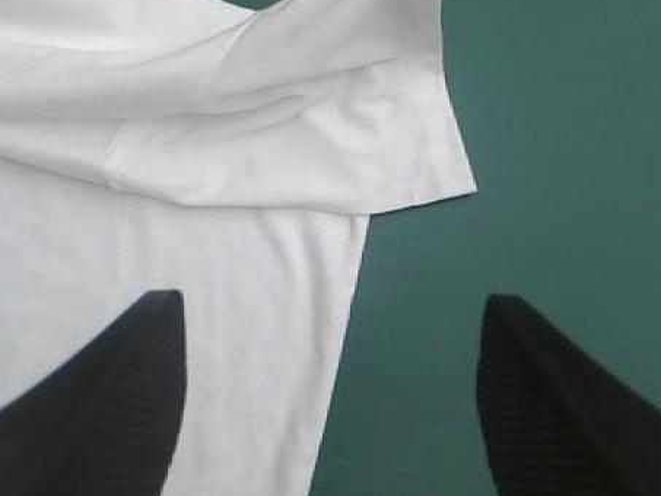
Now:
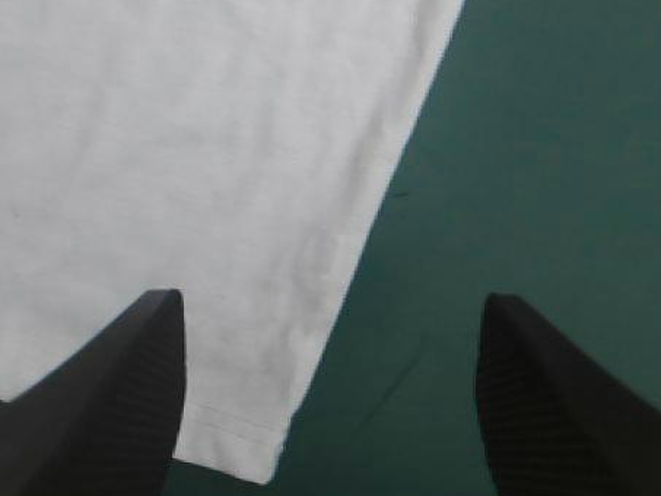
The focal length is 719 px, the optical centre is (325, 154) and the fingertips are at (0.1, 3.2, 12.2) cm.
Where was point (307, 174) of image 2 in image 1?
[240, 482]
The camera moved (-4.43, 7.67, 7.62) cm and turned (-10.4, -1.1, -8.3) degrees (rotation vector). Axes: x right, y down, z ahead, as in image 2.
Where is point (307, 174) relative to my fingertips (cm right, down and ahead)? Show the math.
Match in image 1: (240, 482)
Lens distortion: small
Without the rotation = (240, 482) rotated by (10.4, 1.1, 8.3) degrees = (224, 321)
Disparity in y = 321 - 174 = 147 px
Pixels from centre = 321 - 154 = 167 px
Depth = (focal length * move down - pixels from centre * move ahead) / disparity = (719 * 7.67 - 167 * 7.62) / 147 = (5514.73 - 1272.54) / 147 = 4242.19 / 147 = 28.9 cm
Right of the camera = (x - centre x) * depth / focal length = (307 - 325) * 28.9 / 719 = -0.7 cm
Down from the camera = (y - centre y) * depth / focal length = (174 - 154) * 28.9 / 719 = 0.8 cm
Offset = (right, down, depth) - fingertips = (-0.7, 0.8, 28.9) - (0.1, 3.2, 12.2) = (-0.8, -2.4, 16.7) cm
Between the fingers? no
